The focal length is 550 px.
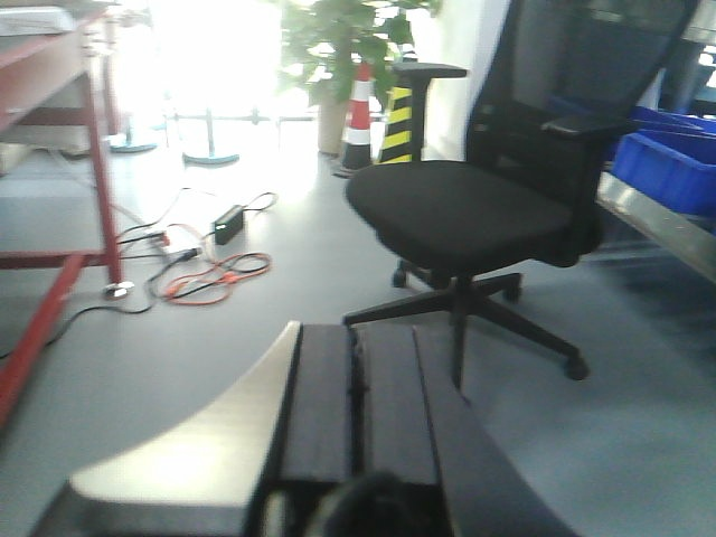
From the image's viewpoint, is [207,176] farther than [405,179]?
Yes

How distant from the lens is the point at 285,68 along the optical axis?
8.821 feet

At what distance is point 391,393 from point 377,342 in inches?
0.63

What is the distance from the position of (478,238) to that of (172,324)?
35.85 inches

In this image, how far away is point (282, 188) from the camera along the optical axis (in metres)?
2.518

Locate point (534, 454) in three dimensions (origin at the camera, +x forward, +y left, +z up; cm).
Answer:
(123.7, -41.3, -47.3)

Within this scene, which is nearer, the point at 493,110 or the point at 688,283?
the point at 493,110

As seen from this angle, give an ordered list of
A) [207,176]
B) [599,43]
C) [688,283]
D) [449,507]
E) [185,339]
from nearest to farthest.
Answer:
[449,507] → [599,43] → [185,339] → [688,283] → [207,176]

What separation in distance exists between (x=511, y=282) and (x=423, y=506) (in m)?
1.797

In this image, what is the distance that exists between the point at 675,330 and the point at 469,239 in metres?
0.947

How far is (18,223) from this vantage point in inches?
82.07

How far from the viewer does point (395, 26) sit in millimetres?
2584

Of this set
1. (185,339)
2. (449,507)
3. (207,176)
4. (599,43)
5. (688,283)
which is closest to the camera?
(449,507)

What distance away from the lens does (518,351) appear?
5.121 ft

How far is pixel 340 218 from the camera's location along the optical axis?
2253 mm

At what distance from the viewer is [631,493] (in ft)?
3.799

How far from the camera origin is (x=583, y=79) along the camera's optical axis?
1.260 meters

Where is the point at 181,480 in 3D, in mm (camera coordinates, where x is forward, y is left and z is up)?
(67, 20, -29)

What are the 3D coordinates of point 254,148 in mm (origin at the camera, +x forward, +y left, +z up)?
(3017, 506, 509)

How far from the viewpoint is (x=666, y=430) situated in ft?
4.347

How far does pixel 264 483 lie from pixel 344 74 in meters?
2.658

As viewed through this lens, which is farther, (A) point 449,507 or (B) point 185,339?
(B) point 185,339

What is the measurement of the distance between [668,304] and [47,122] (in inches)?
75.15
